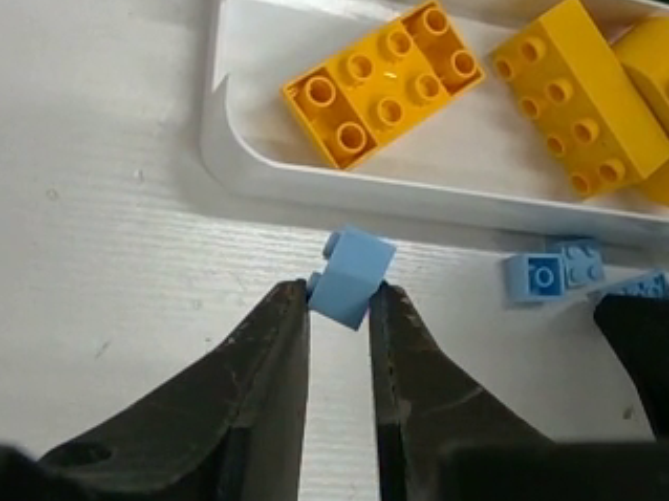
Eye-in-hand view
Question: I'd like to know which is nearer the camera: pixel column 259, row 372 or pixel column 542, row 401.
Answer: pixel column 259, row 372

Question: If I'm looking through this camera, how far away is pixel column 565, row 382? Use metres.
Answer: 0.279

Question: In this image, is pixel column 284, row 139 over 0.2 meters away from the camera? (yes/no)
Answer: Yes

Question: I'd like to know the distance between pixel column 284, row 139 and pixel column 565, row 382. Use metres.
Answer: 0.126

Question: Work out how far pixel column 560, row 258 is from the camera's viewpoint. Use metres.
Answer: 0.273

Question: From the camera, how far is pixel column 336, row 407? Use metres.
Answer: 0.250

